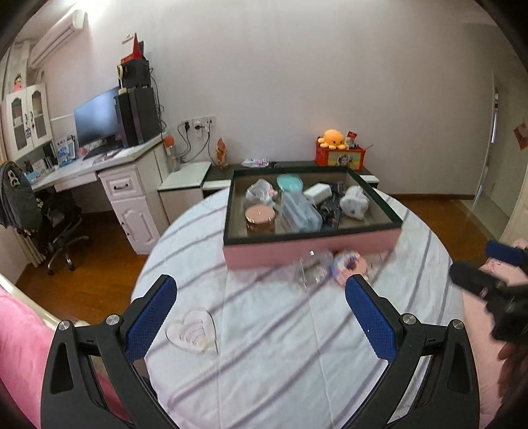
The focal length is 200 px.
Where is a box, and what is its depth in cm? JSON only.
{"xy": [376, 234], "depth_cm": 27.1}
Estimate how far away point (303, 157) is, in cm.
150.5
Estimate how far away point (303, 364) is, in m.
0.169
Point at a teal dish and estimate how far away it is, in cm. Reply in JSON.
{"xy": [286, 182], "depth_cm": 43.0}
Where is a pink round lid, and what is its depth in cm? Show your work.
Position in the image: (259, 213)
Endpoints: (245, 214), (275, 214)
Apparent size = 275 - 245 = 30 px
Real size ≈ 4.5 cm
Depth = focal length · real size / apparent size = 200 · 4.5 / 30 = 30.0 cm
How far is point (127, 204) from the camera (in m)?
1.052
